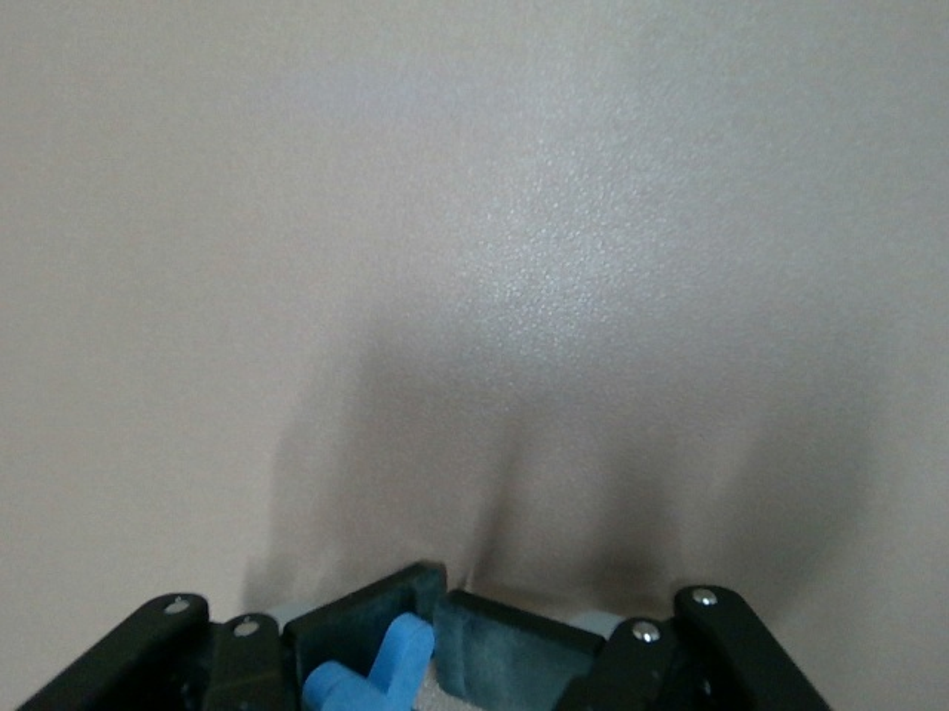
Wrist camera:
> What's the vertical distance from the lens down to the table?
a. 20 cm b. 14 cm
b
